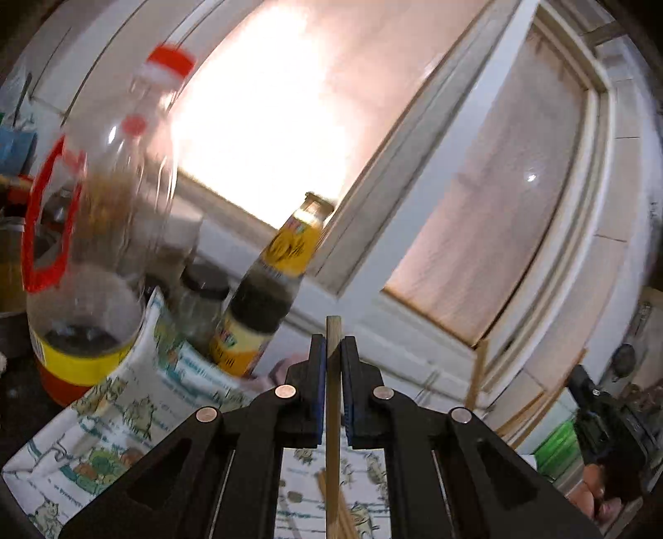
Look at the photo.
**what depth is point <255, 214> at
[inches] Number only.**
12.9

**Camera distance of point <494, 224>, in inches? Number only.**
15.7

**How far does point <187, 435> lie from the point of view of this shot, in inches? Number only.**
2.1

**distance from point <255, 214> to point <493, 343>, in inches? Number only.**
19.9

